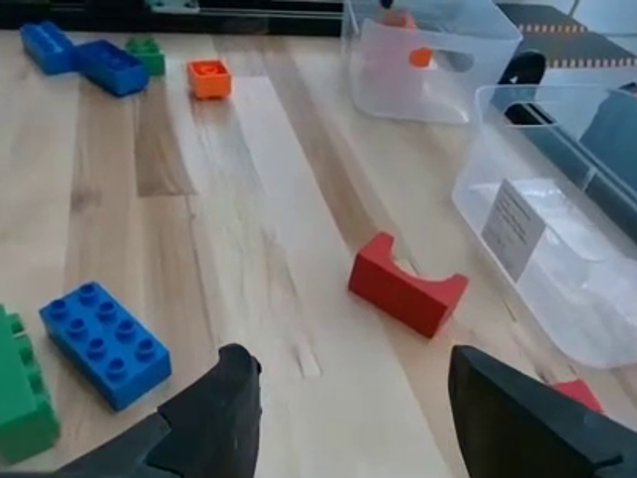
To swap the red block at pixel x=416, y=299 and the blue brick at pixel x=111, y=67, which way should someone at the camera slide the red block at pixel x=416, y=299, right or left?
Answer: Left
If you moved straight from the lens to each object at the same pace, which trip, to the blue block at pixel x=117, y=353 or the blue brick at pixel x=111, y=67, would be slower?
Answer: The blue brick
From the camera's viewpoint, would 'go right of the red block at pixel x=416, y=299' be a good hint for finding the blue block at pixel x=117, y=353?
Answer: No
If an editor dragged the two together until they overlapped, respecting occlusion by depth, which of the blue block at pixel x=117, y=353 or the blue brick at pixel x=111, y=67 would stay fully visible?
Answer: The blue block
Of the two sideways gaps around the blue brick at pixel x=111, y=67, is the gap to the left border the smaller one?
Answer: Yes
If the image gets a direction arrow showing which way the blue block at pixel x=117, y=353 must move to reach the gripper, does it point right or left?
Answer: Right
